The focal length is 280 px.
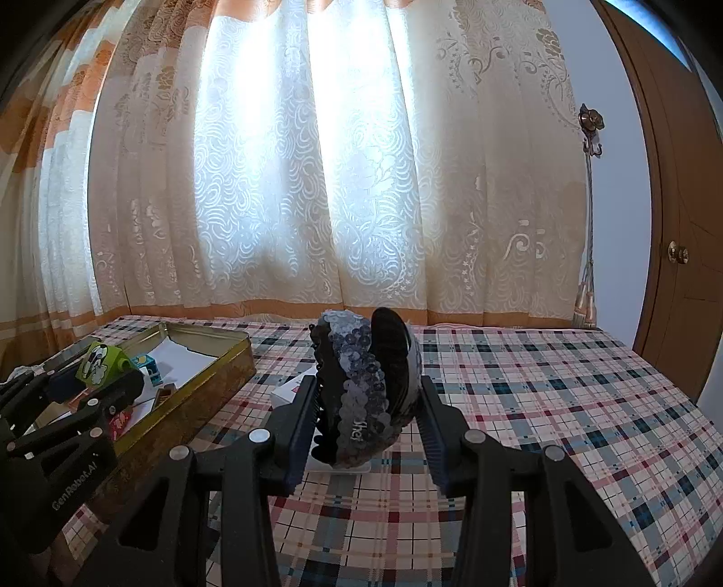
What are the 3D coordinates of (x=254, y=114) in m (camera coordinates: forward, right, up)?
(0.386, -0.204, 0.363)

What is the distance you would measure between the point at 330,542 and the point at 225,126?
0.612m

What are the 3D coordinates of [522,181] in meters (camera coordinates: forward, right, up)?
(0.364, 0.257, 0.212)

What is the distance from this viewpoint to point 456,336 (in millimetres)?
435

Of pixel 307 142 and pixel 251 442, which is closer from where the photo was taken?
pixel 251 442

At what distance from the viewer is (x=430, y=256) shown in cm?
44.7

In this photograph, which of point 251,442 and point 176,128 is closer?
point 251,442

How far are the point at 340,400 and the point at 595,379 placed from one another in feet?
1.237

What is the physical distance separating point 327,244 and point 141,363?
341 millimetres

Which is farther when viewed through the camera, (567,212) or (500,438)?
(567,212)

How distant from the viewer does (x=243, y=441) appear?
71mm

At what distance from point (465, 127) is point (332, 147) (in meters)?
0.219

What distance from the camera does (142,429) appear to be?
0.506 feet

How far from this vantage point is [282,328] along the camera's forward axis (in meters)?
0.486

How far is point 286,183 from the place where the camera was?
16.39 inches

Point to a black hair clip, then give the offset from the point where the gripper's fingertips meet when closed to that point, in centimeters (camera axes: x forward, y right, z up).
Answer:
(366,384), offset (-2.3, 0.0, 0.8)

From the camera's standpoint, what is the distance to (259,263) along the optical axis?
0.509 metres

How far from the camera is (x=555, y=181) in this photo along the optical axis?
35.4 centimetres
